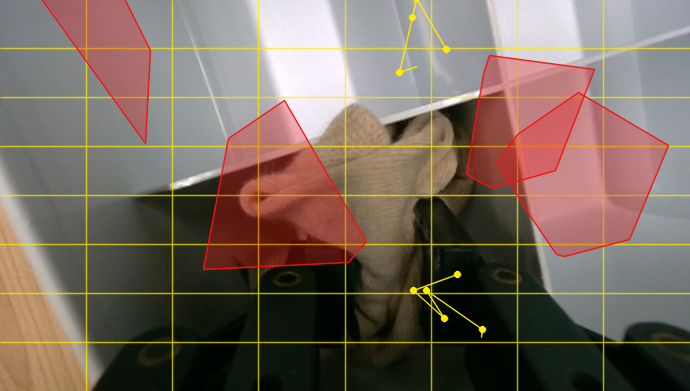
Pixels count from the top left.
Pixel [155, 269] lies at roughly 70 mm from the camera.
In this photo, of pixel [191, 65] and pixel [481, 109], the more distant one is pixel [191, 65].
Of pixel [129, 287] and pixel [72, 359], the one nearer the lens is pixel [129, 287].
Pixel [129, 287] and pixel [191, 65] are 76 mm apart.
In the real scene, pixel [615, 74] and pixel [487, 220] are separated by 92 mm, point to point.
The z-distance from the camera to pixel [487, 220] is 78 mm.
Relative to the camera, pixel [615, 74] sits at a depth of 124 mm.
